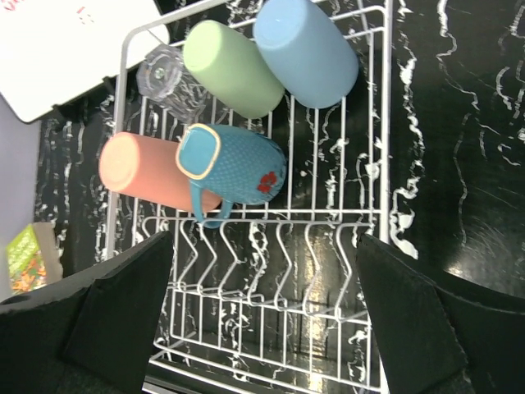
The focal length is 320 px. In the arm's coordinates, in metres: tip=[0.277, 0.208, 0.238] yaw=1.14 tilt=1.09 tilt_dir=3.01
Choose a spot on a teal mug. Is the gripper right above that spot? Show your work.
Teal mug: at (232, 162)
Spot straight below the gripper: (368, 243)
Error right in the picture ≈ -0.094 m
Error up in the picture ≈ 0.076 m
Picture right, in the arm's axes = (cos(yaw), sin(yaw)) = (cos(1.14), sin(1.14)) = (0.418, 0.909)
Picture up, in the arm's axes = (-sin(yaw), cos(yaw)) = (-0.909, 0.418)
Move = error right · picture right + error up · picture up = -0.094 · (0.418, 0.909) + 0.076 · (-0.909, 0.418) = (-0.108, -0.054) m
Goal = tip + move = (0.277, 0.208) + (-0.108, -0.054) = (0.169, 0.154) m
Length of the move = √((-0.108)² + (-0.054)²) = 0.121 m
Lined up (within 0.02 m)? 0.121 ≥ 0.02, so no
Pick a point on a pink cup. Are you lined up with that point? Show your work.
Pink cup: at (137, 167)
Spot straight below the gripper: (368, 243)
Error right in the picture ≈ -0.174 m
Error up in the picture ≈ 0.072 m
Picture right, in the arm's axes = (cos(yaw), sin(yaw)) = (cos(1.14), sin(1.14)) = (0.418, 0.909)
Picture up, in the arm's axes = (-sin(yaw), cos(yaw)) = (-0.909, 0.418)
Move = error right · picture right + error up · picture up = -0.174 · (0.418, 0.909) + 0.072 · (-0.909, 0.418) = (-0.138, -0.128) m
Goal = tip + move = (0.277, 0.208) + (-0.138, -0.128) = (0.139, 0.080) m
Length of the move = √((-0.138)² + (-0.128)²) = 0.188 m
Lined up (within 0.02 m)? 0.188 ≥ 0.02, so no
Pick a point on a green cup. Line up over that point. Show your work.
Green cup: at (226, 63)
Spot straight below the gripper: (368, 243)
Error right in the picture ≈ -0.094 m
Error up in the picture ≈ 0.168 m
Picture right, in the arm's axes = (cos(yaw), sin(yaw)) = (cos(1.14), sin(1.14)) = (0.418, 0.909)
Picture up, in the arm's axes = (-sin(yaw), cos(yaw)) = (-0.909, 0.418)
Move = error right · picture right + error up · picture up = -0.094 · (0.418, 0.909) + 0.168 · (-0.909, 0.418) = (-0.192, -0.015) m
Goal = tip + move = (0.277, 0.208) + (-0.192, -0.015) = (0.085, 0.193) m
Length of the move = √((-0.192)² + (-0.015)²) = 0.193 m
Lined up to begin with (within 0.02 m)? 0.193 ≥ 0.02, so no
